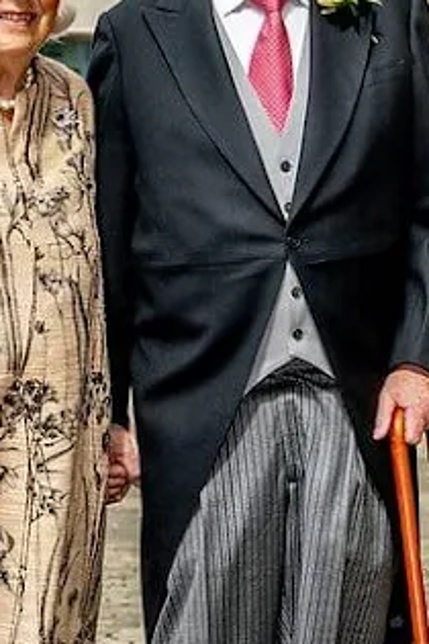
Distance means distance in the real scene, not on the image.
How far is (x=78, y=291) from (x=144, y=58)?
509 millimetres

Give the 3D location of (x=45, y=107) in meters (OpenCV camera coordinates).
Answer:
(-0.31, -0.40, 4.02)

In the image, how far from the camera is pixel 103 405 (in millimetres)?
4047

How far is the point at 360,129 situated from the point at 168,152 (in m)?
0.36

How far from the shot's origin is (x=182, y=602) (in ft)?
13.5

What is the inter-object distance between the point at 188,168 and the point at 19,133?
1.11ft

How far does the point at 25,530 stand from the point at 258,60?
3.32ft

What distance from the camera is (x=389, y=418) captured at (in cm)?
409

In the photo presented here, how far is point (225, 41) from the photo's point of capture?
4.18 metres

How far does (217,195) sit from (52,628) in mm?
859

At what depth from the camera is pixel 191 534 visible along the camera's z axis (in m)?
4.08

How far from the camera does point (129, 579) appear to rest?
13174 mm

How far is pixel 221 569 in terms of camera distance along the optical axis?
160 inches

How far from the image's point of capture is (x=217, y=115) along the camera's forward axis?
13.4ft

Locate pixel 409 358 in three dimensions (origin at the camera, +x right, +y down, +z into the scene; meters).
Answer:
(0.37, 0.07, 4.11)

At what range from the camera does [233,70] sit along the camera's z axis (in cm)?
415

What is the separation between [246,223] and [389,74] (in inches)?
16.3

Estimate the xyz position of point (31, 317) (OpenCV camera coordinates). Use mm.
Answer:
(-328, -8, 3891)
